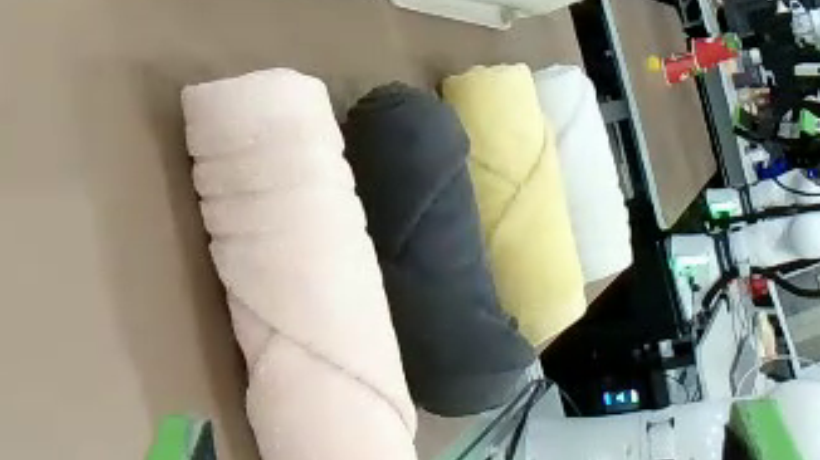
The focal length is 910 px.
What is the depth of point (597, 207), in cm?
88.4
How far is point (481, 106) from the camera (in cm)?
69.9
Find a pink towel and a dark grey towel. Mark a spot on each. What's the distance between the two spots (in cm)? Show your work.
Pink towel: at (295, 257), depth ≈ 40.1 cm
Dark grey towel: at (464, 350), depth ≈ 54.0 cm
Offset in the image plane ≈ 10.2 cm
Depth offset = 54.0 − 40.1 = 13.9 cm
Total distance = √(offset in the image plane² + depth offset²) = √(10.2² + 13.9²) = 17.2 cm
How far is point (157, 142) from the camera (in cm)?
41.7
